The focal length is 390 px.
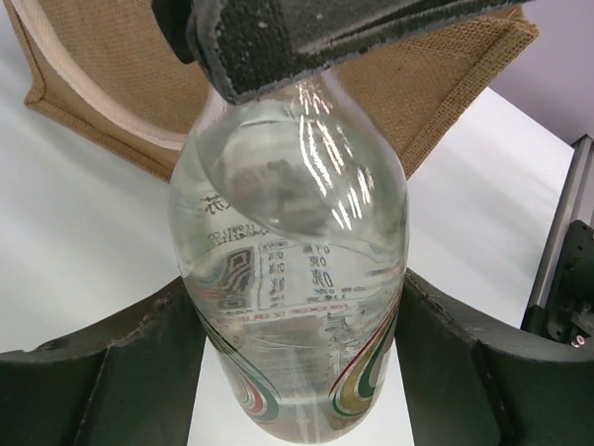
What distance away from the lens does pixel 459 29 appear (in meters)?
0.174

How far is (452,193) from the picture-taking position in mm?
478

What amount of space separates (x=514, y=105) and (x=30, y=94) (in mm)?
697

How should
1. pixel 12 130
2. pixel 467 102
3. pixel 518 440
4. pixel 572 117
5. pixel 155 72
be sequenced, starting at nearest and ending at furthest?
1. pixel 518 440
2. pixel 467 102
3. pixel 155 72
4. pixel 12 130
5. pixel 572 117

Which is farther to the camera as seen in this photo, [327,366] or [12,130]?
[12,130]

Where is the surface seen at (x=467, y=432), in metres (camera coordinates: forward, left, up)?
(0.079, -0.036, -0.044)

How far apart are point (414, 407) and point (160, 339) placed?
0.079 meters

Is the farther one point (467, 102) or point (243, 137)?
point (467, 102)

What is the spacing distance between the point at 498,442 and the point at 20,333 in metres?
0.318

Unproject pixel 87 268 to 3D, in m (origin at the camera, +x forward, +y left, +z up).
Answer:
(0.314, 0.169, -0.037)

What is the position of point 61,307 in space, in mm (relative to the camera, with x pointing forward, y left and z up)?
(295, 179, -64)

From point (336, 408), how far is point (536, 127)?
65.0cm

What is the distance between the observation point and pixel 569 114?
2.038 ft

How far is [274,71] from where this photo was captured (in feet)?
0.206

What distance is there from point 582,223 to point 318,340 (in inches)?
21.89

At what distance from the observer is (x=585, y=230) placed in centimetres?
49.8

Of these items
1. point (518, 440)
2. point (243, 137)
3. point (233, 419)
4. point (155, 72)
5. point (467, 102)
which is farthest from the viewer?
point (233, 419)

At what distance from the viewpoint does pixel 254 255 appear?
86mm

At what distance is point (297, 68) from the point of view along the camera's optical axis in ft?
0.208

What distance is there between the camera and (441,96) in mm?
209

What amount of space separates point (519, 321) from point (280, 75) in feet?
1.462

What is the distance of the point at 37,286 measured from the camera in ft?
0.975

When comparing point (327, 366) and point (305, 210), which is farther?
point (327, 366)
